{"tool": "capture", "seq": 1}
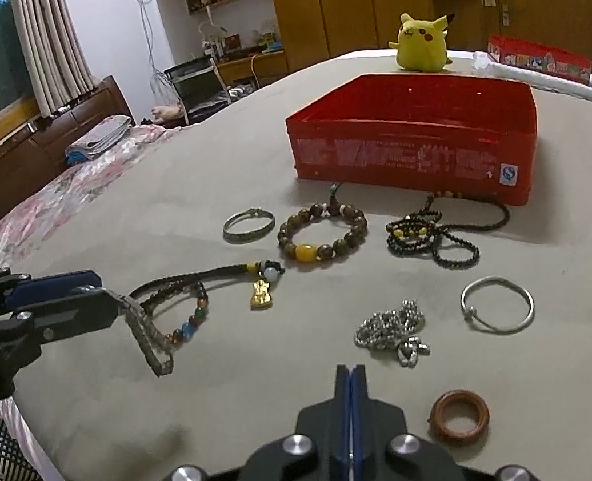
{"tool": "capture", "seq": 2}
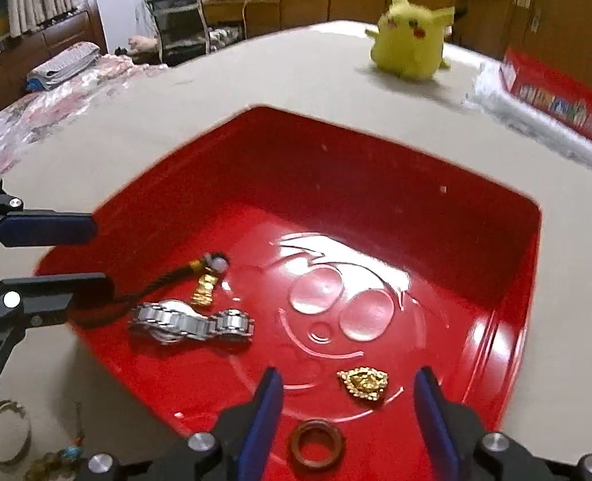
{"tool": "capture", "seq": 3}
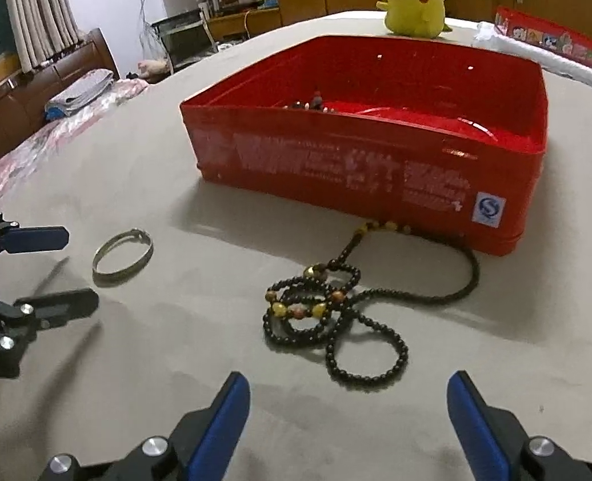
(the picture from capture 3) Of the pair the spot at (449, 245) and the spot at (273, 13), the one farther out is the spot at (273, 13).
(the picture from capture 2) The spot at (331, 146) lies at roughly twenty-seven centimetres from the camera.
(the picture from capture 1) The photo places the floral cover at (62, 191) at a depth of one hundred eighty-four centimetres.
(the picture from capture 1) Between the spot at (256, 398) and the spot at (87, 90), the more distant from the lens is the spot at (87, 90).
